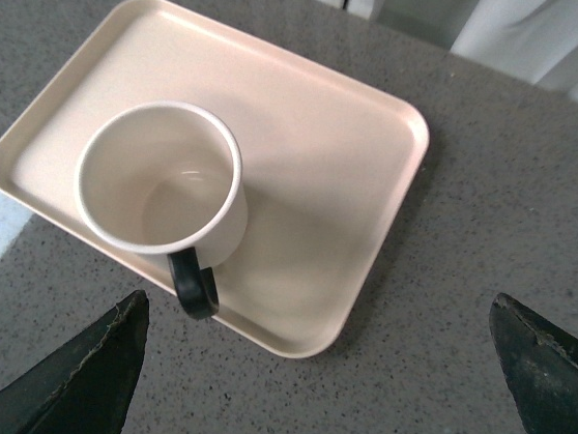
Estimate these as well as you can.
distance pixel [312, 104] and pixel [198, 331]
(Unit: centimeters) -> ~20 centimetres.
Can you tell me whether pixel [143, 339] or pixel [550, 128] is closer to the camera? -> Pixel [143, 339].
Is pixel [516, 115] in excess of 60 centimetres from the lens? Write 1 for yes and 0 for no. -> 0
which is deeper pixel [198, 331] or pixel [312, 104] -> Pixel [312, 104].
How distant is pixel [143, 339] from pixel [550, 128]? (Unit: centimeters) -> ~37 centimetres.
